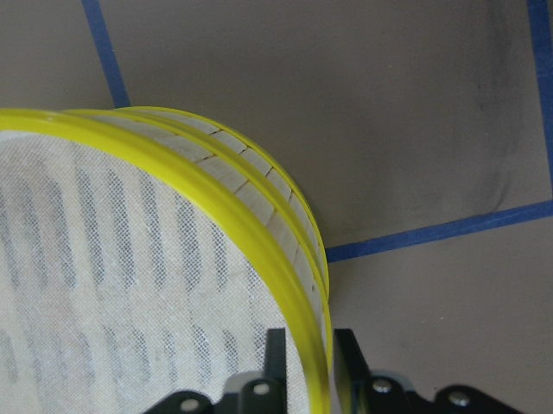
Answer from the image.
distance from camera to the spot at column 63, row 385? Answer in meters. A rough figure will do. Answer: About 0.18 m
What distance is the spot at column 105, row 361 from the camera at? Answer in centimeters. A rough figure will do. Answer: About 18 cm
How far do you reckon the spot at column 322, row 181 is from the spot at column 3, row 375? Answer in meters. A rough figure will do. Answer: About 0.19 m
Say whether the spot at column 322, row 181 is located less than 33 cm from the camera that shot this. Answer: Yes
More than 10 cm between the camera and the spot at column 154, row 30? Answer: Yes
